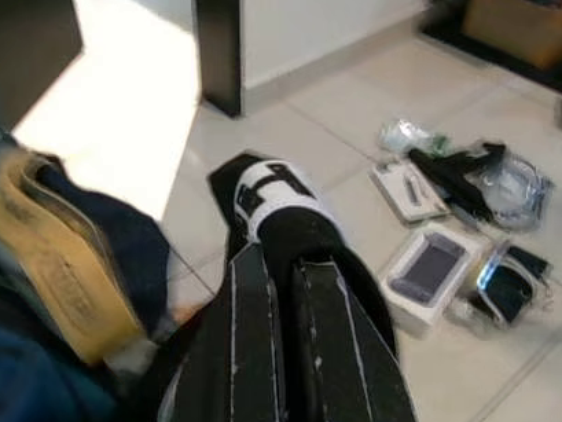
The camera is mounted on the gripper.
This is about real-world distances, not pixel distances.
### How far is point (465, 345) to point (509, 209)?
around 360 mm

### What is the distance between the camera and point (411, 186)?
around 1256 mm

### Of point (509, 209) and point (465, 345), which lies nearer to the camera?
point (465, 345)

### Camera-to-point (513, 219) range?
around 1213 mm

